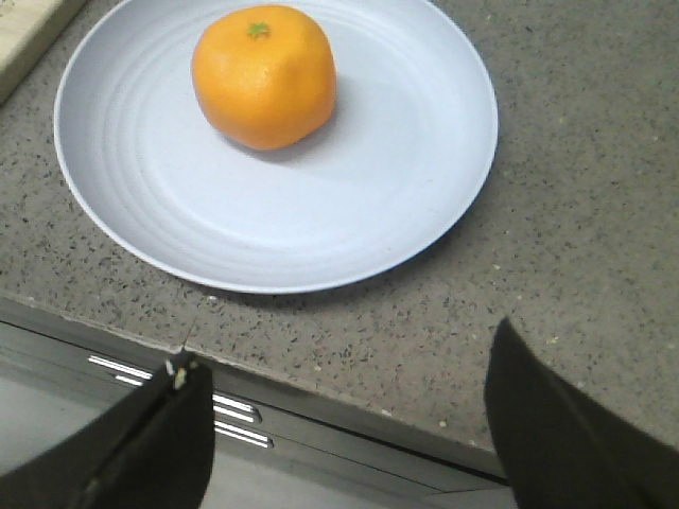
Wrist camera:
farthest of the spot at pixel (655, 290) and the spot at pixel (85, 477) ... The spot at pixel (655, 290).
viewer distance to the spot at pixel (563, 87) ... 32.9 centimeters.
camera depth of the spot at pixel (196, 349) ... 24.2 centimeters.
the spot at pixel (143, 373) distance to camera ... 28.9 centimeters.
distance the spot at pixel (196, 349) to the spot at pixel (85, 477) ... 17.7 centimeters.
